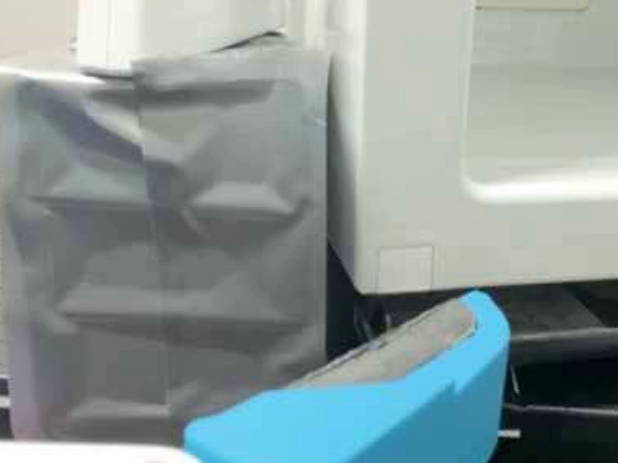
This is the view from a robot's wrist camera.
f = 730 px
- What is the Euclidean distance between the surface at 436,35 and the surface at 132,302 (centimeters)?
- The distance from the surface at 436,35 to the surface at 132,302 is 11.8 centimeters.
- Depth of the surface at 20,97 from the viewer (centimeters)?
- The surface at 20,97 is at a depth of 19.7 centimeters.
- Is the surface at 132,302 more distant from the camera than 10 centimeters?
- Yep
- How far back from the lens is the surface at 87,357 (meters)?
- Along the camera's viewing axis, the surface at 87,357 is 0.226 meters out.
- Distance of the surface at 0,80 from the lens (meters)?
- Relative to the camera, the surface at 0,80 sits at a depth of 0.196 meters.
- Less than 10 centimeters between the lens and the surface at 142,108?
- Nope
